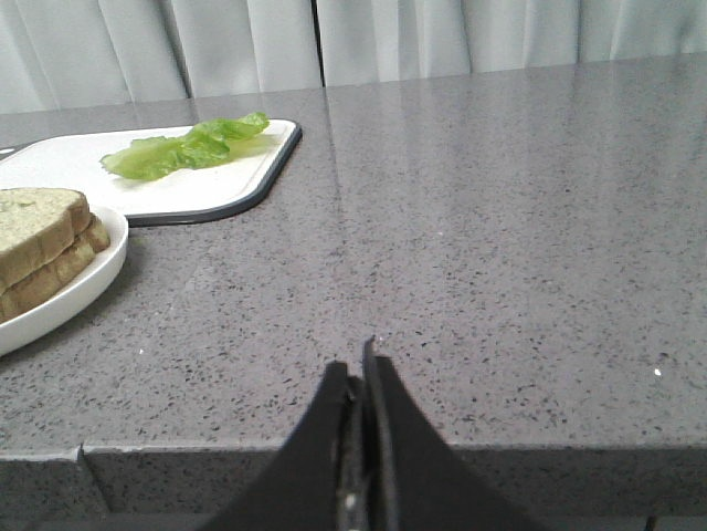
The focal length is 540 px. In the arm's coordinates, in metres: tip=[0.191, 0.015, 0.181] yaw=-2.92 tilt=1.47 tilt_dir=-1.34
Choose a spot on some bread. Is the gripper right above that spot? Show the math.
Bread: pixel (57, 212)
Where the gripper would land: below the picture
Gap right in the picture ≈ -0.180 m
Gap up in the picture ≈ 0.210 m
Picture right, in the arm's axes = (cos(yaw), sin(yaw)) = (cos(-2.92), sin(-2.92)) = (-0.976, -0.220)
Picture up, in the arm's axes = (-sin(yaw), cos(yaw)) = (0.220, -0.976)
Move = gap right × picture right + gap up × picture up = -0.180 × (-0.976, -0.220) + 0.210 × (0.220, -0.976) = (0.222, -0.165) m
New position = tip + move = (0.191, 0.015) + (0.222, -0.165) = (0.413, -0.150) m
Length of the move = √(0.222² + (-0.165)²) = 0.277 m
Lined up (within 0.02 m)? 0.277 ≥ 0.02, so no
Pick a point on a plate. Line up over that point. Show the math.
Plate: pixel (28, 326)
Where the gripper would land: below the picture
Gap right in the picture ≈ -0.165 m
Gap up in the picture ≈ 0.127 m
Picture right, in the arm's axes = (cos(yaw), sin(yaw)) = (cos(-2.92), sin(-2.92)) = (-0.976, -0.220)
Picture up, in the arm's axes = (-sin(yaw), cos(yaw)) = (0.220, -0.976)
Move = gap right × picture right + gap up × picture up = -0.165 × (-0.976, -0.220) + 0.127 × (0.220, -0.976) = (0.189, -0.088) m
New position = tip + move = (0.191, 0.015) + (0.189, -0.088) = (0.380, -0.073) m
Length of the move = √(0.189² + (-0.088)²) = 0.208 m
Lined up already (within 0.02 m)? 0.208 ≥ 0.02, so no
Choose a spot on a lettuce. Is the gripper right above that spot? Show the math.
Lettuce: pixel (150, 159)
Where the gripper would land: below the picture
Gap right in the picture ≈ -0.181 m
Gap up in the picture ≈ 0.363 m
Picture right, in the arm's axes = (cos(yaw), sin(yaw)) = (cos(-2.92), sin(-2.92)) = (-0.976, -0.220)
Picture up, in the arm's axes = (-sin(yaw), cos(yaw)) = (0.220, -0.976)
Move = gap right × picture right + gap up × picture up = -0.181 × (-0.976, -0.220) + 0.363 × (0.220, -0.976) = (0.257, -0.314) m
New position = tip + move = (0.191, 0.015) + (0.257, -0.314) = (0.448, -0.299) m
Length of the move = √(0.257² + (-0.314)²) = 0.406 m
Lined up (within 0.02 m)? 0.406 ≥ 0.02, so no
